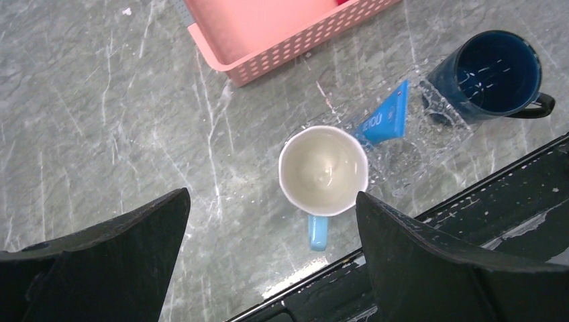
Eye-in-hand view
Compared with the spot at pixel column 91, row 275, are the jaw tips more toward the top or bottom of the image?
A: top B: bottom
A: top

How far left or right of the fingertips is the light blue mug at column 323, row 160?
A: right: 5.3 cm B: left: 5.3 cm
A: right: 5.3 cm

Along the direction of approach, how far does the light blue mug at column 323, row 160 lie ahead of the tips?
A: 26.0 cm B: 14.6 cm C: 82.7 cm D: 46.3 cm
B: 14.6 cm

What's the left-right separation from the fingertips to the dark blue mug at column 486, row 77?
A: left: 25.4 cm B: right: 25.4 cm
B: right: 25.4 cm

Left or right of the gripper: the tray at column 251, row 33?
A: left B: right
A: left

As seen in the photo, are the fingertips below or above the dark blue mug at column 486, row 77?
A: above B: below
B: below

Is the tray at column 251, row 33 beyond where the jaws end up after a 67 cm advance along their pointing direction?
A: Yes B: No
B: No

